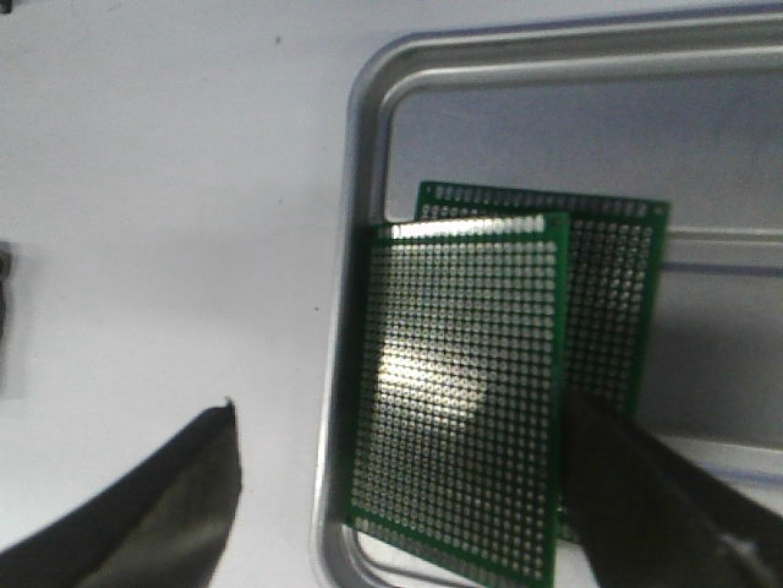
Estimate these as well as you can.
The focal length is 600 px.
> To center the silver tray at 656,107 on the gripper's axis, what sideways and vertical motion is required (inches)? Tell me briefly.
Move 2.4 inches to the right and 2.3 inches up.
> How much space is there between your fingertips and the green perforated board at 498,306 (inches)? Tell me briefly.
1.6 inches away.
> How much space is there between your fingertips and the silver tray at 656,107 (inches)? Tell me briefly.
3.9 inches away.
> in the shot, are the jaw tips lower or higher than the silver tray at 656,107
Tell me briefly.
In the shot, the jaw tips appear lower than the silver tray at 656,107.
